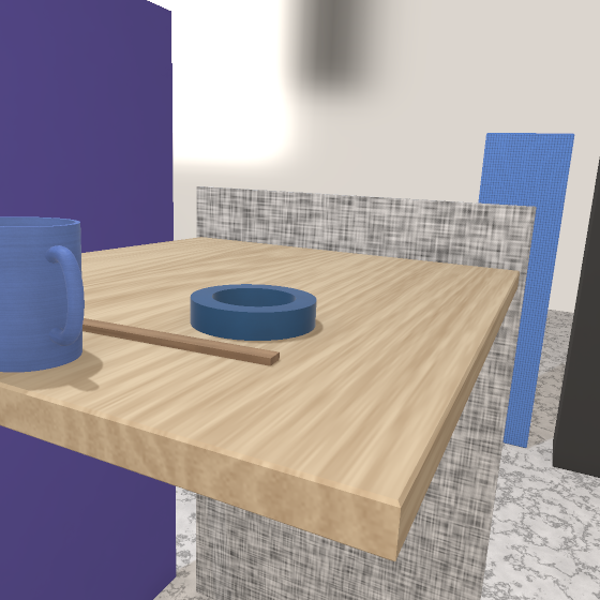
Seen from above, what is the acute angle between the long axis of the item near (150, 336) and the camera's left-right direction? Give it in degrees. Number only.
22

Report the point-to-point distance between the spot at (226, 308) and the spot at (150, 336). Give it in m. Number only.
0.065

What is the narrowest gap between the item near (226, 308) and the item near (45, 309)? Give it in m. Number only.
0.095

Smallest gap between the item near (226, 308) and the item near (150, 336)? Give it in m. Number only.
0.026

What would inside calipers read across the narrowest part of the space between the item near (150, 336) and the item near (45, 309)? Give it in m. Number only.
0.029

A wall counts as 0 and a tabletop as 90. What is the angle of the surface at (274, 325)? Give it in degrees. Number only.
0

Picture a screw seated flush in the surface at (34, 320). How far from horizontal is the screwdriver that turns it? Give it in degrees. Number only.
2

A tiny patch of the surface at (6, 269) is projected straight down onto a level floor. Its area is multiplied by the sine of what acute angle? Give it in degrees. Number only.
1

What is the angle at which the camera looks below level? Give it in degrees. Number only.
13

